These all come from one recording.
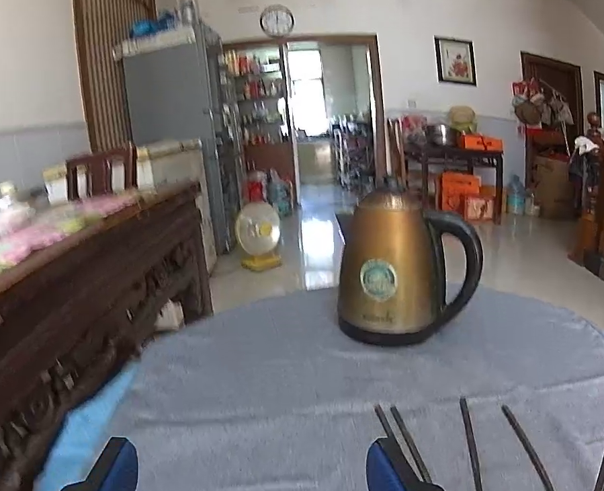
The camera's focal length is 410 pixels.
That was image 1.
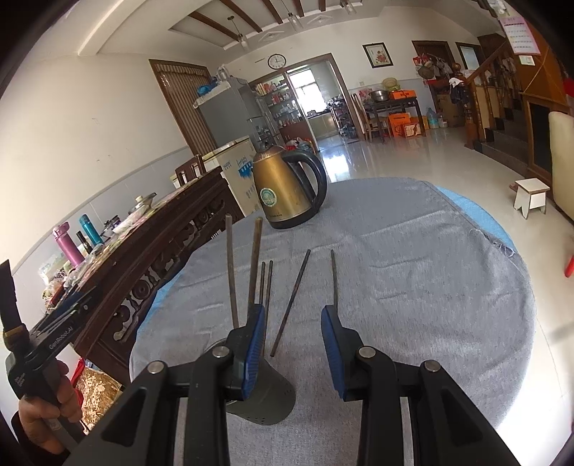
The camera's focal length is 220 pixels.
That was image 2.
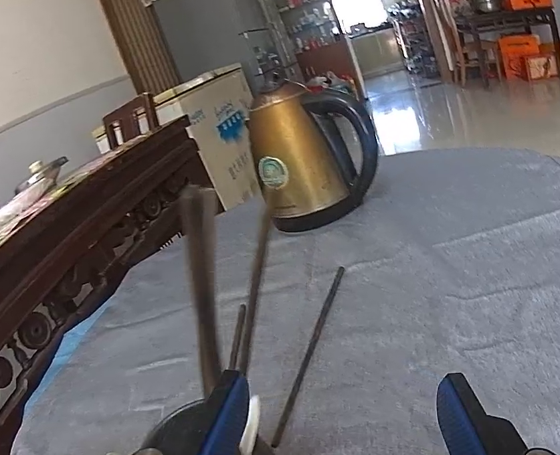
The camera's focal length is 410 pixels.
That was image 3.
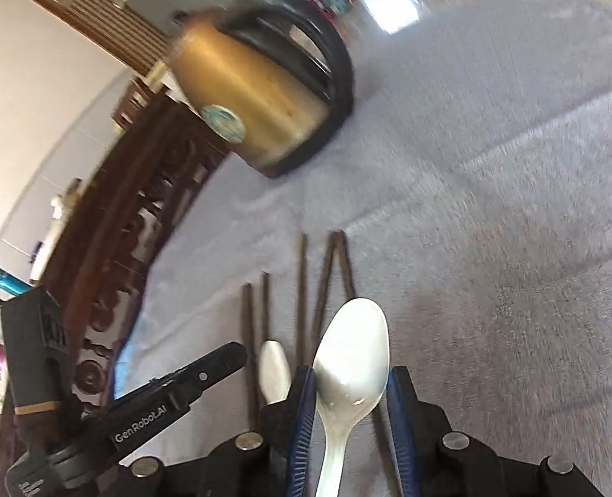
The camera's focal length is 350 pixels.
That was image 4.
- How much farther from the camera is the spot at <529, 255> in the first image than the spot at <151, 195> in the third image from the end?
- 2.06 metres
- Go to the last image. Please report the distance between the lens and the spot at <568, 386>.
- about 0.11 metres
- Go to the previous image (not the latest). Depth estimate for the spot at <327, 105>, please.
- about 0.56 metres
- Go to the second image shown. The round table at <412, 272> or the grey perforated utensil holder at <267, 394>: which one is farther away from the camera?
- the round table
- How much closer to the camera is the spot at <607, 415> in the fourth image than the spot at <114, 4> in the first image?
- 2.52 metres
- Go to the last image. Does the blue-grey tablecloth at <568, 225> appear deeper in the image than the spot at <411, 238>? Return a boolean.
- false
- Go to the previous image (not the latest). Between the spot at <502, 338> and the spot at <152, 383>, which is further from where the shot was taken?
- the spot at <152, 383>
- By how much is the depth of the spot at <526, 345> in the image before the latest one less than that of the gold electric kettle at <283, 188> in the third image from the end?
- 0.26 metres
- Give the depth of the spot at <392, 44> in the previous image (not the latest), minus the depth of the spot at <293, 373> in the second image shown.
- 4.25 metres
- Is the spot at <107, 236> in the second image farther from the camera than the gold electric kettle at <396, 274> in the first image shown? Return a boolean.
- true
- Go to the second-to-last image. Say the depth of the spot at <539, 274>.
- about 0.34 metres
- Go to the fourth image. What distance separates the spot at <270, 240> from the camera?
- about 0.35 metres
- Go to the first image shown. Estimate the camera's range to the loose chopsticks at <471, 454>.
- about 0.36 metres
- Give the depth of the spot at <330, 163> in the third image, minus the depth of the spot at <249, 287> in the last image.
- 0.26 metres
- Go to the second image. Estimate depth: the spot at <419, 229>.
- about 0.38 metres
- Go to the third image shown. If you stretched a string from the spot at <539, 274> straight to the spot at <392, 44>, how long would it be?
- about 4.87 metres
